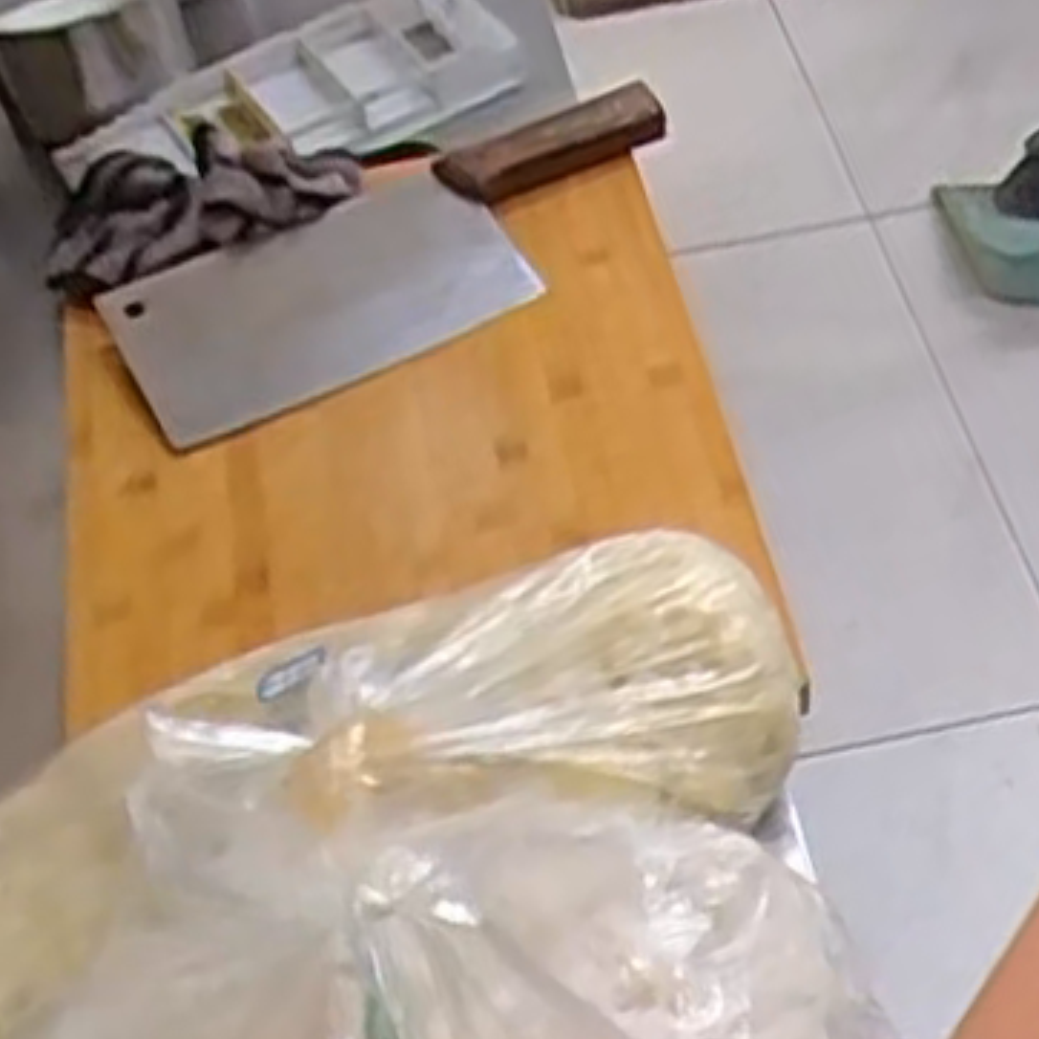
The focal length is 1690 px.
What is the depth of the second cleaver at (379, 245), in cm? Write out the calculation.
Endpoints: (118, 357), (665, 132)
Real size: about 29.3 cm
Apparent size = sqrt((665 - 118)^2 + (357 - 132)^2) = 591 px
Distance = focal length * real size / apparent size = 1690 * 29.3 / 591 = 83.8 cm
